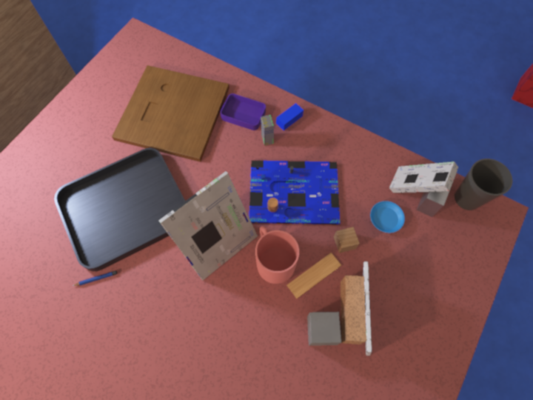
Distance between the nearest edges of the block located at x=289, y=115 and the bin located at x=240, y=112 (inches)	1.4 inches
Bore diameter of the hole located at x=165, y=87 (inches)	1.0 inches
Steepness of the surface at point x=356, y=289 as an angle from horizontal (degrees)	0°
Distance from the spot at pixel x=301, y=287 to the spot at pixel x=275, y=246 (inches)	3.9 inches
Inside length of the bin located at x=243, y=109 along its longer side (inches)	3.6 inches
